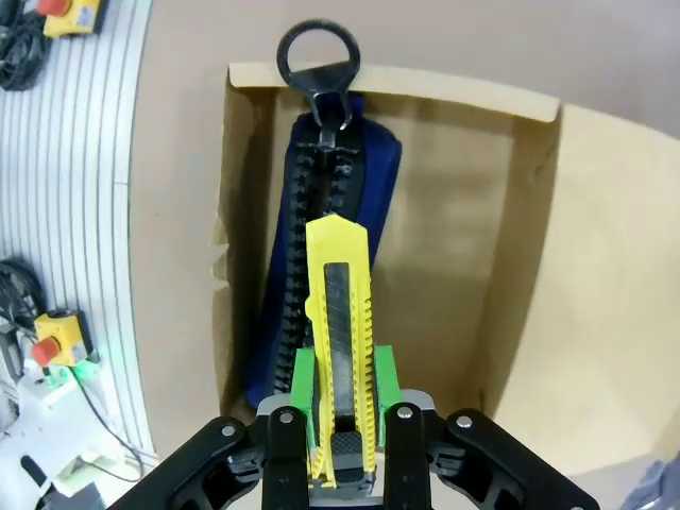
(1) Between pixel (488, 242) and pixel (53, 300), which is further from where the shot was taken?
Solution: pixel (53, 300)
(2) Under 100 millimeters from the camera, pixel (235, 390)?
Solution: Nope
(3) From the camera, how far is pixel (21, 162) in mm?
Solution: 473
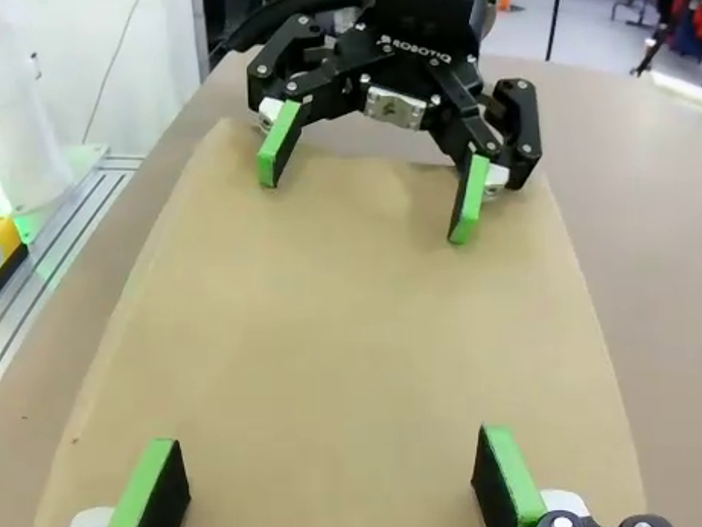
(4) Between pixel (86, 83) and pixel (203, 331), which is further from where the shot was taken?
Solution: pixel (86, 83)
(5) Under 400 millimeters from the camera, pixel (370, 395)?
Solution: Yep
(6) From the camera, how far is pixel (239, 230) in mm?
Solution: 233
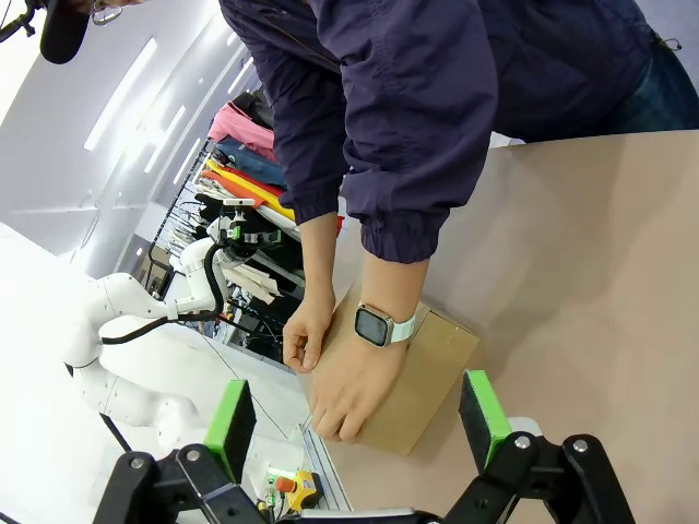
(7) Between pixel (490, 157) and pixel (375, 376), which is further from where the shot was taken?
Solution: pixel (490, 157)
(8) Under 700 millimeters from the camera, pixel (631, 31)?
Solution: Yep
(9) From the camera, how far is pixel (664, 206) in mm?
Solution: 287
